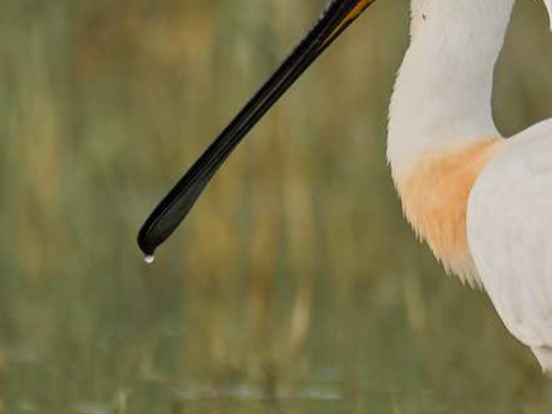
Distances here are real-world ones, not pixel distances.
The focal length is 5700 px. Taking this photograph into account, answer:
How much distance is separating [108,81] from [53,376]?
9043 millimetres

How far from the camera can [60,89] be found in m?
25.9

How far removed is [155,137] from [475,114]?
1001cm

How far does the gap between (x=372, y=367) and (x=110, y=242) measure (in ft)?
16.6

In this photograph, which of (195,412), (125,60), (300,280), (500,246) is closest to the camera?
(500,246)

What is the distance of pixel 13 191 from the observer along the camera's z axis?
25.4m

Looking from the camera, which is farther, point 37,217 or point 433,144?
point 37,217

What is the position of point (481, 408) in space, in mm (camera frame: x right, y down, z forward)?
(689, 674, 19064)

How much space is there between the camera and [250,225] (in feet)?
80.9

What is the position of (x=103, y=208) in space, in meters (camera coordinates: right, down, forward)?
(-0.79, 0.01, 26.09)

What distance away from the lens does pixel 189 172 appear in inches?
711

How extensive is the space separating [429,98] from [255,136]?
26.8ft

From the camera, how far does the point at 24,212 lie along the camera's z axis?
24.8 m

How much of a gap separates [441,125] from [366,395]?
11.2ft

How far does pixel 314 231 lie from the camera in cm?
2458

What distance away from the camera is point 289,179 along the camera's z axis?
23673mm

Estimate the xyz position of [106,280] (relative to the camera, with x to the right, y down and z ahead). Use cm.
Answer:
(-72, 31, 2417)

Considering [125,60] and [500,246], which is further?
[125,60]

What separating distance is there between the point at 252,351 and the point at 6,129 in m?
4.75

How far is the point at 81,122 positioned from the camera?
2659 cm

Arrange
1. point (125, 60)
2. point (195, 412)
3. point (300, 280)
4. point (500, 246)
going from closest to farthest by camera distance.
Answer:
point (500, 246), point (195, 412), point (300, 280), point (125, 60)

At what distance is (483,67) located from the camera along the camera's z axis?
16.3 m

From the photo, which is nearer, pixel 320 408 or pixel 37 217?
pixel 320 408
